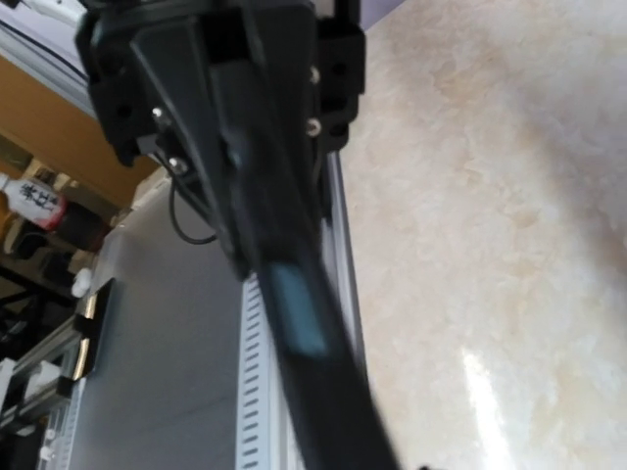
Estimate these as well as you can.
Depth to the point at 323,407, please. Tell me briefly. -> The distance from the camera to the point at 323,407 is 62 mm.
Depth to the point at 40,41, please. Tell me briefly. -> The distance from the camera to the point at 40,41 is 632 mm.
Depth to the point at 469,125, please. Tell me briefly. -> The distance from the camera to the point at 469,125 is 398 mm.
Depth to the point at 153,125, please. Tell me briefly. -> The distance from the camera to the point at 153,125 is 179 mm.
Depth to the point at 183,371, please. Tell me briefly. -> The distance from the camera to the point at 183,371 is 506 mm.
